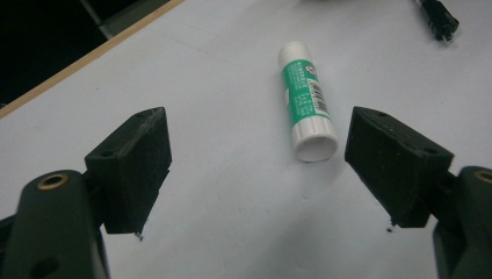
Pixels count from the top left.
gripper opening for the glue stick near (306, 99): 2 centimetres
